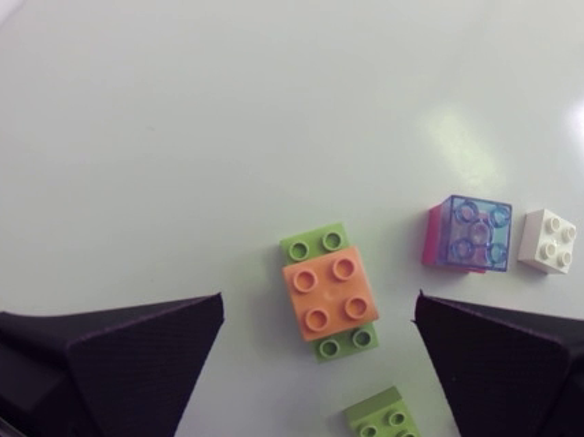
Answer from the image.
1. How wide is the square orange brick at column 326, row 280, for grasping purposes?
about 3.2 cm
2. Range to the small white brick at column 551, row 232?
about 14.2 cm
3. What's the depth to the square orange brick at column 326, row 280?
about 12.5 cm
